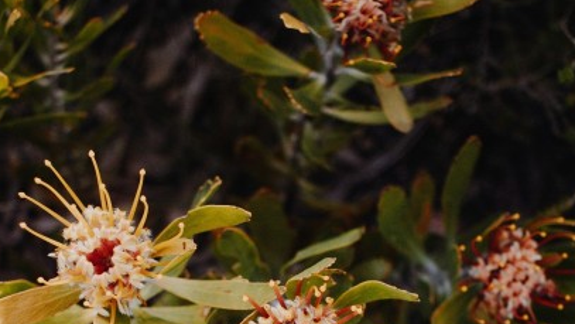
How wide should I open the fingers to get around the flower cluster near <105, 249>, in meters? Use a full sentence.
The width across the flower cluster near <105, 249> works out to 0.059 m.

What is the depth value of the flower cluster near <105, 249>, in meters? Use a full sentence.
Relative to the camera, the flower cluster near <105, 249> sits at a depth of 0.473 m.

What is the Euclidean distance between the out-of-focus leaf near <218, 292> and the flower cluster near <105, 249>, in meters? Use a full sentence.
The segment joining the out-of-focus leaf near <218, 292> and the flower cluster near <105, 249> has a length of 0.042 m.

